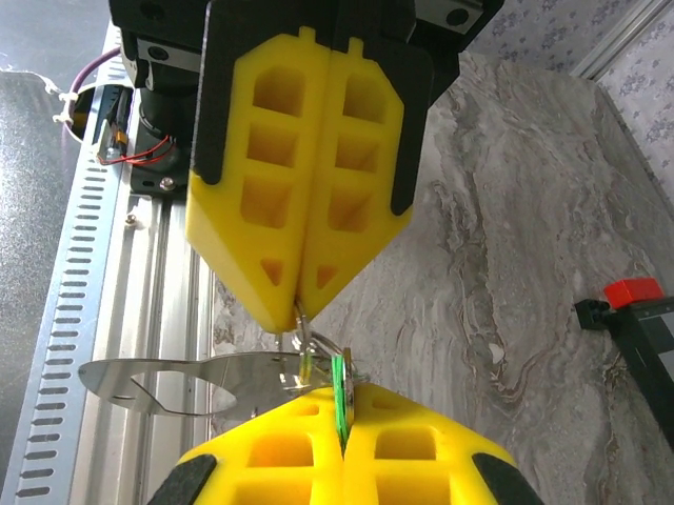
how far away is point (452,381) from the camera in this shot 406 mm
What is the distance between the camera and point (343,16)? 89 mm
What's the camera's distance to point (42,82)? 423 mm
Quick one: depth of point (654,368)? 452 mm
